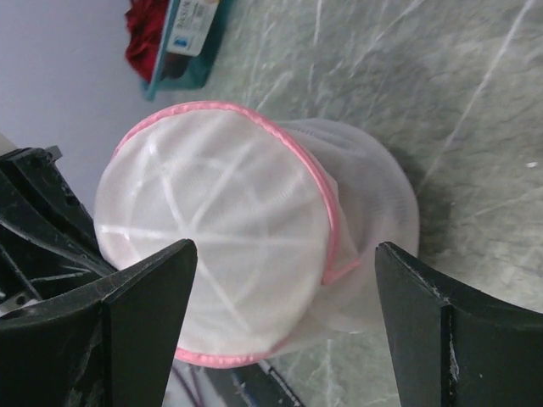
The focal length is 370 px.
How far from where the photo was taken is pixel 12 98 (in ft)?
2.196

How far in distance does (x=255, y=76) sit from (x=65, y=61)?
446mm

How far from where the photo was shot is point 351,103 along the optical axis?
29.2 cm

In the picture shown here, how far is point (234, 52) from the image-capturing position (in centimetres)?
49.9

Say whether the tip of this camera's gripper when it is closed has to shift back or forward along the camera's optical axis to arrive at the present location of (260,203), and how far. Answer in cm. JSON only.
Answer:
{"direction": "forward", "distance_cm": 4.2}

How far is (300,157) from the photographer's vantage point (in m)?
0.186

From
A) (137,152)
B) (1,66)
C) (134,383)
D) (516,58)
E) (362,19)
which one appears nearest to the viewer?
(134,383)

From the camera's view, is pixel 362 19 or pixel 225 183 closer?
pixel 225 183

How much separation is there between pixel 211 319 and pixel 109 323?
0.425ft

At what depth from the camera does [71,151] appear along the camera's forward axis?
72.7cm

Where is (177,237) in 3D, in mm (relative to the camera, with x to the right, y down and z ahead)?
(-52, 19, 209)

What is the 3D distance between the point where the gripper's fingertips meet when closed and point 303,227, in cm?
3.8

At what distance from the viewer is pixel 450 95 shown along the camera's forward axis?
21.4 centimetres

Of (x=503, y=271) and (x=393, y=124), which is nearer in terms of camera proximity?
(x=503, y=271)

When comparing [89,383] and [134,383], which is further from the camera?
[134,383]

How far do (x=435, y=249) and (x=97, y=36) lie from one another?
2.394 feet

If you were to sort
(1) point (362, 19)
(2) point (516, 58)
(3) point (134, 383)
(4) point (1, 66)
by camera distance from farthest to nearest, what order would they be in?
(4) point (1, 66)
(1) point (362, 19)
(2) point (516, 58)
(3) point (134, 383)

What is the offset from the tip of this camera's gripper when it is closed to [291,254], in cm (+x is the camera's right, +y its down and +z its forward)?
(0.4, 0.8, 3.9)

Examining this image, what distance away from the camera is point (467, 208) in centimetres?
20.3

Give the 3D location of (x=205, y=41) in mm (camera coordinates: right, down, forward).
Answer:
(-96, -239, 550)

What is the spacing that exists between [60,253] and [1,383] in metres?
0.206

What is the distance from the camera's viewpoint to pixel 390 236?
0.704ft

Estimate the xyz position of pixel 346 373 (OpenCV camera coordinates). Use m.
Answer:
(0.061, 0.138, 0.294)

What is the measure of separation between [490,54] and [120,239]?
0.237 m

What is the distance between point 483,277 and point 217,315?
0.487 ft

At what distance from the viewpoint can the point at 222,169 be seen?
0.199 metres

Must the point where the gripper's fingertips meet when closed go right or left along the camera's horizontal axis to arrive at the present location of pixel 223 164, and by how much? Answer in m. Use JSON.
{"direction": "left", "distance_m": 0.031}
